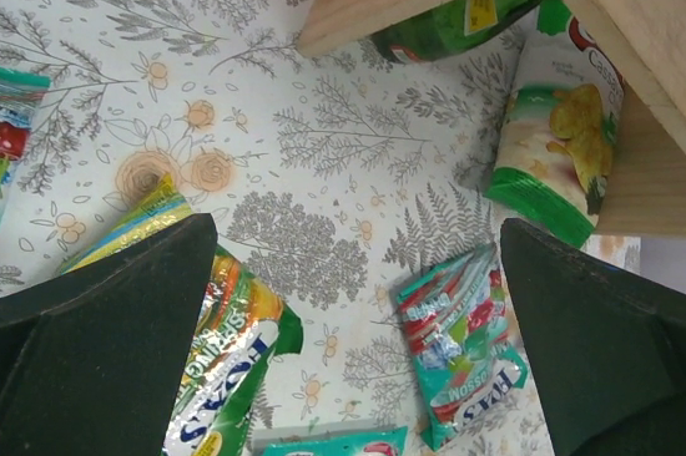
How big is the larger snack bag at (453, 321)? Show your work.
True size ≈ 14.4 cm
Edge pixels: (439, 264), (478, 417)
Apparent size = √((478 - 439)² + (417 - 264)²) = 158 px
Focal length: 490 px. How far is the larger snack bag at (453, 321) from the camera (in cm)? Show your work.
Distance = focal length × true size / apparent size = 490 × 14.4 / 158 = 44.7 cm
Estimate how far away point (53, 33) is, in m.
0.279
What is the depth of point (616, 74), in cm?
54.3
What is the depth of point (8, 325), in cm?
6.4
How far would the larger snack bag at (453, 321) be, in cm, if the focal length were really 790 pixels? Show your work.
Distance = focal length × true size / apparent size = 790 × 14.4 / 158 = 72.0 cm
